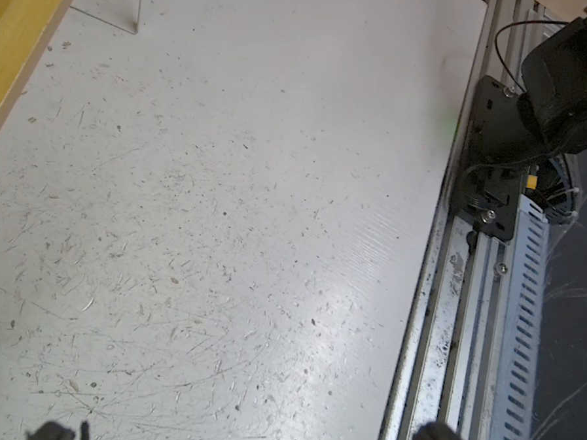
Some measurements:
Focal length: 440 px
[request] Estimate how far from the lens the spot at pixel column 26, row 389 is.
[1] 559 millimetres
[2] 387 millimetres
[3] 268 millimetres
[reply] [3]
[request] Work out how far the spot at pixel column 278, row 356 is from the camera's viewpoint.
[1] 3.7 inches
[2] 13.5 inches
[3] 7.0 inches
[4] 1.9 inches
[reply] [2]
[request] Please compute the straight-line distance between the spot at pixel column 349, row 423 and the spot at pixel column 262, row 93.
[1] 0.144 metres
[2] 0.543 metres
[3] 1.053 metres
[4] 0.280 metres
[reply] [4]
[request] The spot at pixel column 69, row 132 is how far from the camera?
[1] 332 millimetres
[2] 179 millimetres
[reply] [1]
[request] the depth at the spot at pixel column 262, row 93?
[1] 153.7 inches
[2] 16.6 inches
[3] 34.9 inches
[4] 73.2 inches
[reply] [2]
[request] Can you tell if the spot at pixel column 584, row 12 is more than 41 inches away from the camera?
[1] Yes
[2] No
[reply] [2]
